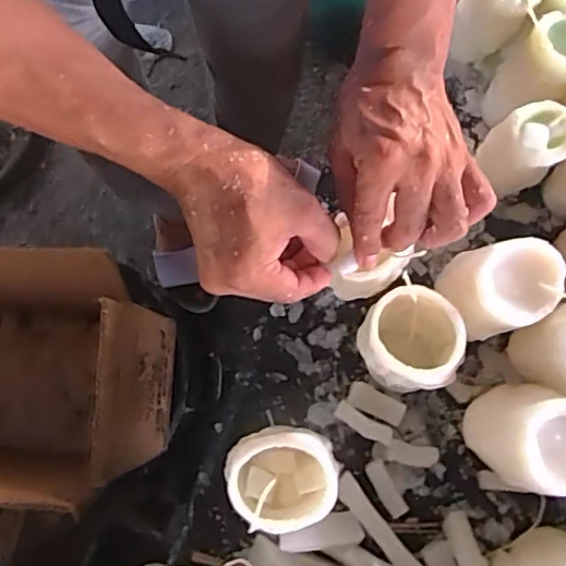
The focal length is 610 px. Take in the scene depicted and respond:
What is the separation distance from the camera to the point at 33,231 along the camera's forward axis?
123.5cm

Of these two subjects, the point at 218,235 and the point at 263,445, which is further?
the point at 263,445

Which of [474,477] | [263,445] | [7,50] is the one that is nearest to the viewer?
[7,50]

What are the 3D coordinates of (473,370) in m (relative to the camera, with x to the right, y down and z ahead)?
(0.162, 0.072, 0.517)

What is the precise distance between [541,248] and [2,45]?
365mm

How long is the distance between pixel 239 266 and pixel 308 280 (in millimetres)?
60

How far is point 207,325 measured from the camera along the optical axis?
1181 mm

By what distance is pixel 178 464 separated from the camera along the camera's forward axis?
114.9cm

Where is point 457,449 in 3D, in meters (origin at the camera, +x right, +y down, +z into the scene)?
(0.144, 0.135, 0.507)

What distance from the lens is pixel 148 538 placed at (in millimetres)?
926

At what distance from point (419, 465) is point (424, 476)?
0.012m

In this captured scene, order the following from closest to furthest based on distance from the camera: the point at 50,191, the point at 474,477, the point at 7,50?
1. the point at 7,50
2. the point at 474,477
3. the point at 50,191

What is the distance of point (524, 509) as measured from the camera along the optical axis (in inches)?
19.40

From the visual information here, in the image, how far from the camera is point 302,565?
1.553 ft

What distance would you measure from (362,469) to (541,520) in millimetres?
144

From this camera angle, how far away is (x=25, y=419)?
81.9cm

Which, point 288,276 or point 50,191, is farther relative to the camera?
point 50,191

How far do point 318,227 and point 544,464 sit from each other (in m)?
0.211

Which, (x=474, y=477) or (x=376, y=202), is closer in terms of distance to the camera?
(x=376, y=202)

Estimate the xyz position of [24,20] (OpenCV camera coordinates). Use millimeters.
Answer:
(-146, -150, 341)

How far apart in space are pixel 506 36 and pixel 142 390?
0.521 metres

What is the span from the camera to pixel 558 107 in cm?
43.7

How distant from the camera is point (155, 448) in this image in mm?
794
